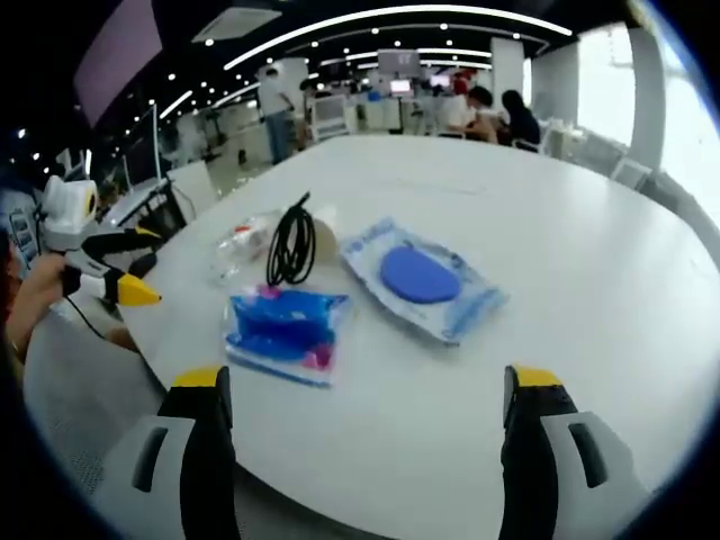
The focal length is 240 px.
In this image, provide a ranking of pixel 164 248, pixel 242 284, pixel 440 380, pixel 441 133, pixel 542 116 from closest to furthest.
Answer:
1. pixel 440 380
2. pixel 242 284
3. pixel 164 248
4. pixel 441 133
5. pixel 542 116

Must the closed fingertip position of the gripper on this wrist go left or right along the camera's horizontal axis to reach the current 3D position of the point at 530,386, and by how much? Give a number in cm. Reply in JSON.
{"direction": "right", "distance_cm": 5.8}

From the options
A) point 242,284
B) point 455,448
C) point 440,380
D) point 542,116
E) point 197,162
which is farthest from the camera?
point 542,116

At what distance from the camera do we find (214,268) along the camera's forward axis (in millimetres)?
352

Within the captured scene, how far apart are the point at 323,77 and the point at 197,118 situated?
3.15 metres

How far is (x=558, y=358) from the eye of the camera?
0.569ft

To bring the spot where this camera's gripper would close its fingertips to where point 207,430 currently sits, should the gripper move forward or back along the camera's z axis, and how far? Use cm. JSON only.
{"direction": "back", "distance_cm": 7.6}

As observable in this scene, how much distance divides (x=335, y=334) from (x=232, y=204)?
526 mm

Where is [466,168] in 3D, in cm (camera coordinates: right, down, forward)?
(28.5, -27.5, 59.0)

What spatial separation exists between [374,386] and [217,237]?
0.43m

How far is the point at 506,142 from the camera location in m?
1.89

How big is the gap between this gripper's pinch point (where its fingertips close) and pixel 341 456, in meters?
0.10

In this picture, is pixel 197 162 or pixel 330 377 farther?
pixel 197 162

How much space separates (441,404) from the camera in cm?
17.1

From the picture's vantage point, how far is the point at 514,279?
0.876 feet

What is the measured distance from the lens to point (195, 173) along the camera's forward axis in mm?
1548

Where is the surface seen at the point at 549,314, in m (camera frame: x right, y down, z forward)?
(0.219, 0.058, 0.217)

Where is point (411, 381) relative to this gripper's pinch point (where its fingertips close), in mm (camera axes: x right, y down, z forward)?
(30, 48, 64)

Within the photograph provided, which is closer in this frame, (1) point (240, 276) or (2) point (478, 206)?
(1) point (240, 276)

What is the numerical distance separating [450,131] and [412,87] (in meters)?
1.27

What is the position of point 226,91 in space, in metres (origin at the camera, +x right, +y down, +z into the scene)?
(-3.009, -3.794, 3.496)

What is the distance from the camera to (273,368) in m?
0.21

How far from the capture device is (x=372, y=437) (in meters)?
0.16

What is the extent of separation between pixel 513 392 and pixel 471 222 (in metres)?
0.35

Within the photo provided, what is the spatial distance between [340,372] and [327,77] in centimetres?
364.3

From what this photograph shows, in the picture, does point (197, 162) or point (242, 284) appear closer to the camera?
point (242, 284)

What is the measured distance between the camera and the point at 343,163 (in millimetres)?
696
